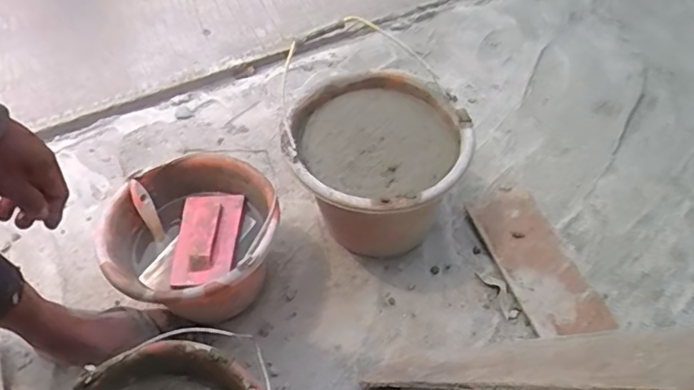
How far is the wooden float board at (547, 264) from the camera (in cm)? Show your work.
Edges: (494, 190), (579, 333)
Actual size ≈ 25.8 cm
Apparent size = sqrt((579 - 494)^2 + (333 - 190)^2) = 166 px
Focal length ≈ 520 px
Depth = focal length * actual size / apparent size = 520 * 25.8 / 166 = 80.8 cm
